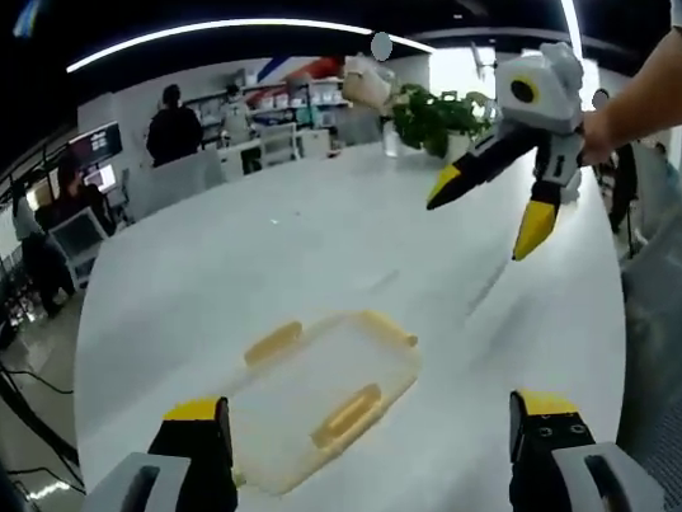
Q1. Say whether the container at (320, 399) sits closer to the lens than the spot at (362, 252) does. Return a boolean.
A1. True

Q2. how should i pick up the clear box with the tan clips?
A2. grip it gently by opposite sides

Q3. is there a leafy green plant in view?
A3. yes, there is

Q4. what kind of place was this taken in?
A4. it looks like a busy office or lab with people and shelves in the background.

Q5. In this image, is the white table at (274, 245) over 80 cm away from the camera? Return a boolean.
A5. False

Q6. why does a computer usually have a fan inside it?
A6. the fan moves hot air away so the parts don't overheat.

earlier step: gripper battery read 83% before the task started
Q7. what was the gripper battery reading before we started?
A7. the gripper battery read 83% before the task started.

